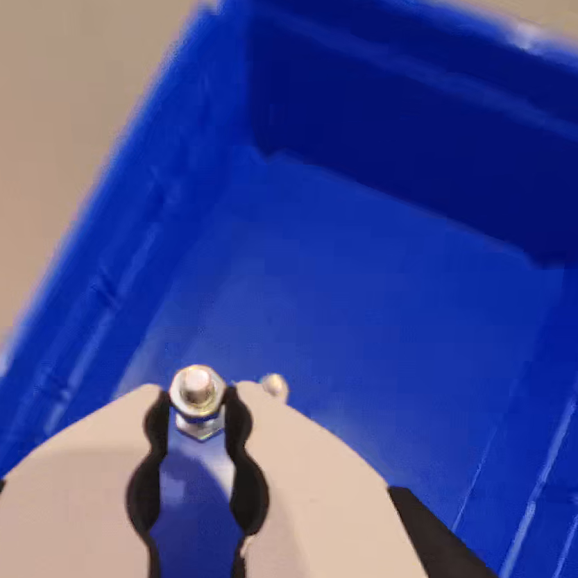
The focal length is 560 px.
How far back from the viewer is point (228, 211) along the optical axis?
326 mm

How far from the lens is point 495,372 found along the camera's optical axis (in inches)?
12.00

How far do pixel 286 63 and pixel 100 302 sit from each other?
142 millimetres

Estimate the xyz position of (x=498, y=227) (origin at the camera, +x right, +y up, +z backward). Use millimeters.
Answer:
(104, 25, -328)

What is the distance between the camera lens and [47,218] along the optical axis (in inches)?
12.34

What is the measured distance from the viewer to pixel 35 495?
0.264ft

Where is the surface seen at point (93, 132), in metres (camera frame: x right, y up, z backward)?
(-0.114, 0.085, -0.338)

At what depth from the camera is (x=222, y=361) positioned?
29.1 cm

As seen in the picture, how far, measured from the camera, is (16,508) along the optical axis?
7.7 cm

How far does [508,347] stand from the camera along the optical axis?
1.022ft

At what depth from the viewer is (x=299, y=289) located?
312mm

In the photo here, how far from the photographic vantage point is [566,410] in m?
0.250

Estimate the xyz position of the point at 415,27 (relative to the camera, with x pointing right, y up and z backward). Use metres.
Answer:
(0.045, 0.095, -0.262)
